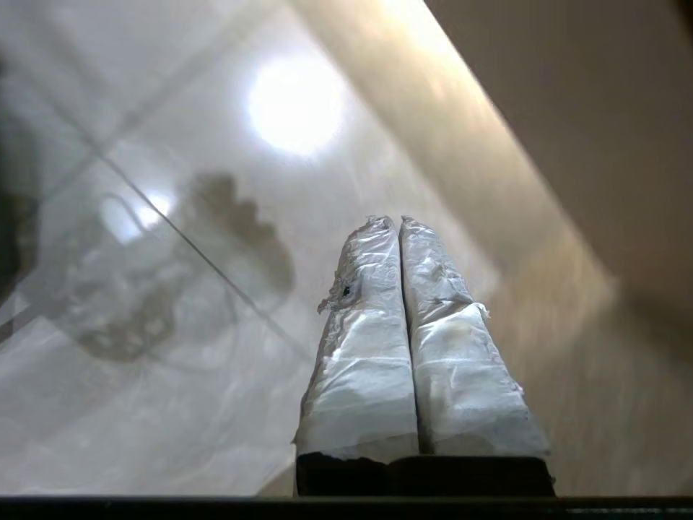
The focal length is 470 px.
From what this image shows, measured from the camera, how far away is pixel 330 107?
716 mm

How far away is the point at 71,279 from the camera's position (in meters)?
0.699

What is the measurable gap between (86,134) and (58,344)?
1.041ft

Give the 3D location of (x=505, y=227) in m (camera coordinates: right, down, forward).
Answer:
(0.283, -0.059, 0.825)

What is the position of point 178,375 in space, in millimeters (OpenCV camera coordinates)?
(-272, 188, 761)

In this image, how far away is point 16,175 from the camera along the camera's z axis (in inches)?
25.74

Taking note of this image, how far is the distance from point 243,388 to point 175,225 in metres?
0.293

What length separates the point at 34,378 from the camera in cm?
72.1

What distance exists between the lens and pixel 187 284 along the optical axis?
0.733m

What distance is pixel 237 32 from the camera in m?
0.666

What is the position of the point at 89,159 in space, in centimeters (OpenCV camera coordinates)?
(-36.4, -14.2, 66.6)

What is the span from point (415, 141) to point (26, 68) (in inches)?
21.91

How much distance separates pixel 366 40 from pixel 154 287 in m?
0.497

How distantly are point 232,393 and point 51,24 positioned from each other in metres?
0.593

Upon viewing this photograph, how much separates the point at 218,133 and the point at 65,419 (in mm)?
508

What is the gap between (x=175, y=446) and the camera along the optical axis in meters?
0.786

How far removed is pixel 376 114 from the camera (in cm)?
73.3

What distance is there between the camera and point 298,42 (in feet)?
2.249
